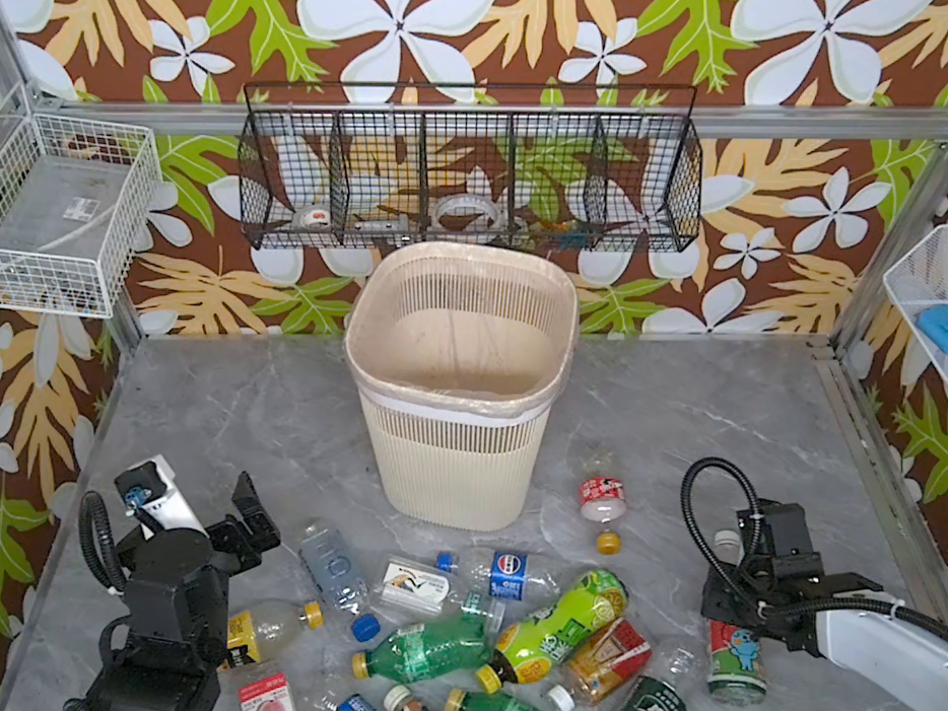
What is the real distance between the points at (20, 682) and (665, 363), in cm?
99.6
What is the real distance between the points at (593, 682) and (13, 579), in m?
0.722
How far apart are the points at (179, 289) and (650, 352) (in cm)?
76.6
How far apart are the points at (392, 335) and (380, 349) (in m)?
0.038
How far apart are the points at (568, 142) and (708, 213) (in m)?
0.260
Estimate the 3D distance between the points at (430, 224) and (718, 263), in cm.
47.5
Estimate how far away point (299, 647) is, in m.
0.905
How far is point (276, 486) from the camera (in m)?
1.063
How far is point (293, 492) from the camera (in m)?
1.060
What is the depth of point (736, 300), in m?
1.214
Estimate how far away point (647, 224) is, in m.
1.096
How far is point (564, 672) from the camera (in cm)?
85.3
